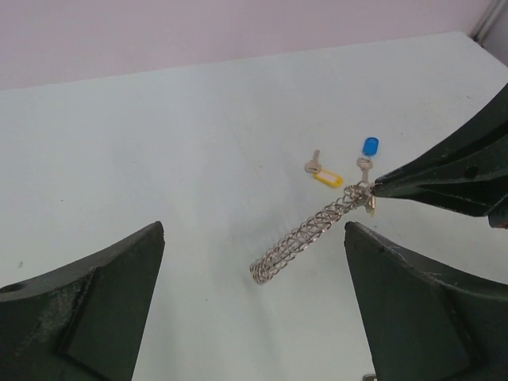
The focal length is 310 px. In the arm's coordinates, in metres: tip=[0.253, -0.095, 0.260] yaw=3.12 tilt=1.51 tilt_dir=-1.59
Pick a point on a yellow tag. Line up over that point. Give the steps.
Yellow tag: pixel (325, 176)
Going straight down, the gripper lands at: (246, 339)
Gap right in the picture ≈ 0.122 m
Gap up in the picture ≈ 0.239 m
Picture right, in the arm's axes = (cos(yaw), sin(yaw)) = (cos(3.12), sin(3.12)) = (-1.000, 0.022)
Picture up, in the arm's axes = (-sin(yaw), cos(yaw)) = (-0.022, -1.000)
Move = gap right × picture right + gap up × picture up = 0.122 × (-1.000, 0.022) + 0.239 × (-0.022, -1.000) = (-0.127, -0.236) m
Goal = tip + move = (0.253, -0.095) + (-0.127, -0.236) = (0.126, -0.331) m
Distance to move = √((-0.127)² + (-0.236)²) = 0.268 m
Lined up already (within 0.02 m)? 0.268 ≥ 0.02, so no
